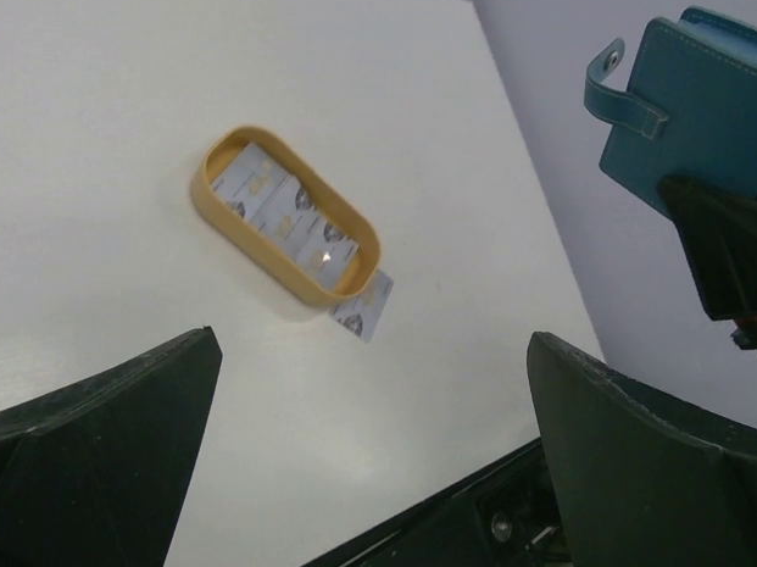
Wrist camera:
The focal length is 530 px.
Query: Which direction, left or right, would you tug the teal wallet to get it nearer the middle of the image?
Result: left
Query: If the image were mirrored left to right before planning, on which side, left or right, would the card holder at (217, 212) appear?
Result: right
